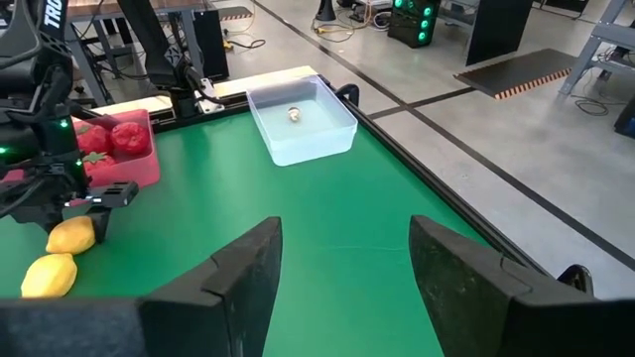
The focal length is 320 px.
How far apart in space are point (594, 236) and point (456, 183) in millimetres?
686

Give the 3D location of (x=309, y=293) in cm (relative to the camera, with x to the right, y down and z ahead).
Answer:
(-0.8, 16.4, 46.0)

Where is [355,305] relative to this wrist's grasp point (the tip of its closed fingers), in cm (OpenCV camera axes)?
(4.5, 15.8, 33.6)

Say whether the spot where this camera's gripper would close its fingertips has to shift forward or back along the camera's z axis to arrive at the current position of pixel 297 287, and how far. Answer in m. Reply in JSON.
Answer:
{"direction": "forward", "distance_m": 0.357}

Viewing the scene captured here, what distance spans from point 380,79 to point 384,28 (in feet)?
4.92

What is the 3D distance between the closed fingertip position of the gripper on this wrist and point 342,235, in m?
0.44

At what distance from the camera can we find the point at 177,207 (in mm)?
579

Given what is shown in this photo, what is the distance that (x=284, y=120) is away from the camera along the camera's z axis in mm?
796

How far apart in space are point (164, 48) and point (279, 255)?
670mm

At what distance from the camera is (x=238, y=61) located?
3.35 meters

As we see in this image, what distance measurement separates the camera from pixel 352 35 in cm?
391.7

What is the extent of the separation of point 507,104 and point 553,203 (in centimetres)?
114.6

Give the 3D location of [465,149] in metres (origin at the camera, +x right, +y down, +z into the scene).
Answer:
(1.011, -0.191, 2.169)

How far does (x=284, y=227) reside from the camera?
0.55 meters

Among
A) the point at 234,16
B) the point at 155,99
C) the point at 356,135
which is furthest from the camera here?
the point at 234,16

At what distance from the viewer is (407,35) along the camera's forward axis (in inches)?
144.64

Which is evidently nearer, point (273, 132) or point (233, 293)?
point (233, 293)

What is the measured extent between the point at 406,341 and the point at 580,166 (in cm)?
226.9

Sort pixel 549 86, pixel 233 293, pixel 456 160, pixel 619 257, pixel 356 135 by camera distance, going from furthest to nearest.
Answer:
pixel 549 86
pixel 456 160
pixel 619 257
pixel 356 135
pixel 233 293

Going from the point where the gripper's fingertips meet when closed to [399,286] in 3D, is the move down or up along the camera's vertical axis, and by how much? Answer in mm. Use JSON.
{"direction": "down", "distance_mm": 138}

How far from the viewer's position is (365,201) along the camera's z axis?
594 mm

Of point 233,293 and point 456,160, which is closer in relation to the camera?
point 233,293

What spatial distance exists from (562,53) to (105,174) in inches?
172.18

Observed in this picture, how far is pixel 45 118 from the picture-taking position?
399 mm

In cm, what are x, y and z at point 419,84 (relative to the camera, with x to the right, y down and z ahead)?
(93.6, -83.5, 291.1)

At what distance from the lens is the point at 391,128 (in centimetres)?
236.6

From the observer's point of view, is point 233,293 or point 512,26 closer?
point 233,293
